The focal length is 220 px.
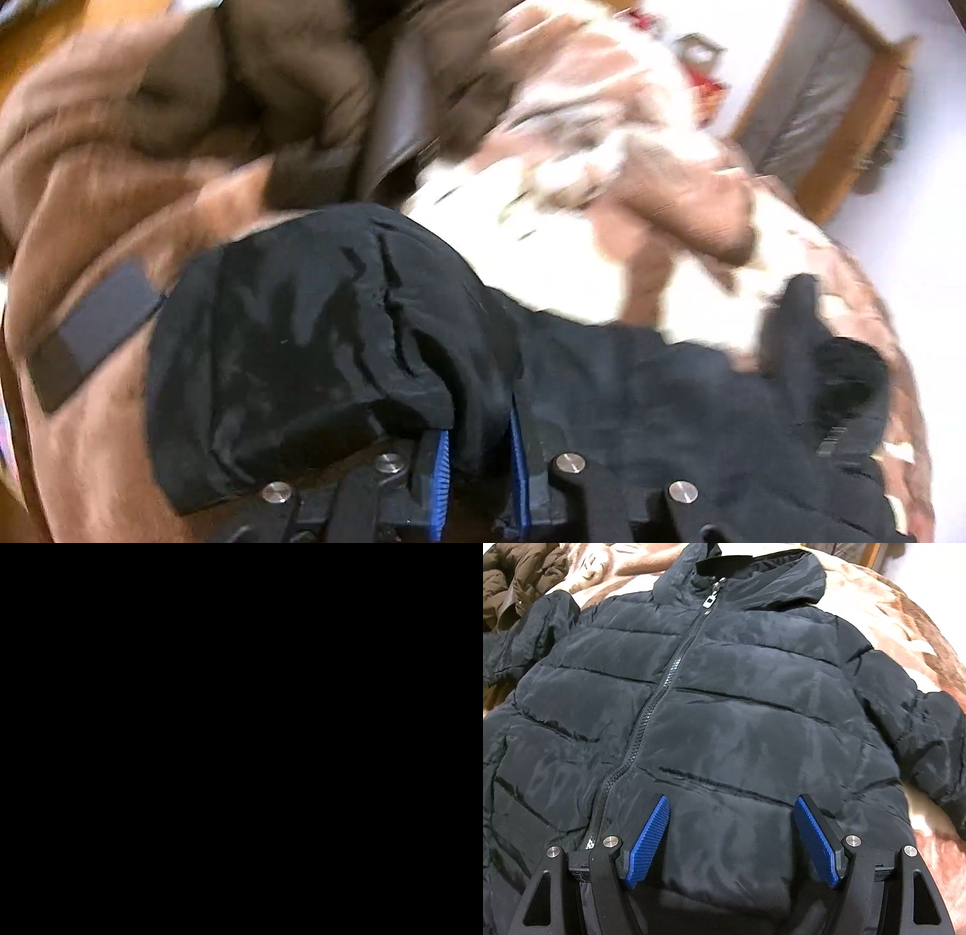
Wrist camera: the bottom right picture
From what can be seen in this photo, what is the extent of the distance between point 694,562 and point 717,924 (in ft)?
1.487

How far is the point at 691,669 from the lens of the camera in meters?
0.197

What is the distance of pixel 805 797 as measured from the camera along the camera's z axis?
10.7 cm

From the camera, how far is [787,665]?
19.8cm

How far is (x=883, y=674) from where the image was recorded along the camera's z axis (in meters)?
0.194

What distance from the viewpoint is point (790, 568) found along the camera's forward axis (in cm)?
24.2

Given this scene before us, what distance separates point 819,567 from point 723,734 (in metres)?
0.321

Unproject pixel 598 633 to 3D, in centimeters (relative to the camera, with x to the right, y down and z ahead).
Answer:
(-16.5, -13.8, 22.2)

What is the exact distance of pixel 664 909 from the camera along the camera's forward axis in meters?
0.093

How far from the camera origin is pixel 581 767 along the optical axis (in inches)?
5.67

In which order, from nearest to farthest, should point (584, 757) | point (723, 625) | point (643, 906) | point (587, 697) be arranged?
point (643, 906), point (584, 757), point (587, 697), point (723, 625)

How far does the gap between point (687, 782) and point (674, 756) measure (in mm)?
23

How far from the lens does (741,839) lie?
0.389 ft

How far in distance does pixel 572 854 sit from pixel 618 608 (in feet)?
1.049

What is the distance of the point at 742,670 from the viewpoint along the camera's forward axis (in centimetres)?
19.3

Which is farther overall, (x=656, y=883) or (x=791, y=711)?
(x=791, y=711)

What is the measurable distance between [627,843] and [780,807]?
95 mm

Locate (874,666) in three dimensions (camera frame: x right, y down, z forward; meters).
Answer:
(0.178, -0.088, 0.201)

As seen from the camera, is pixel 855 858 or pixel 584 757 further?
pixel 584 757

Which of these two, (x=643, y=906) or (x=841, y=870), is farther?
(x=643, y=906)

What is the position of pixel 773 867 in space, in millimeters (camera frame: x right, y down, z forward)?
(29, 76, 109)

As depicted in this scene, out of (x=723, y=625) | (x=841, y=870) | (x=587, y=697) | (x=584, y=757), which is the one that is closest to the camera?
(x=841, y=870)

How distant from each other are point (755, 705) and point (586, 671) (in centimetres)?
18.2
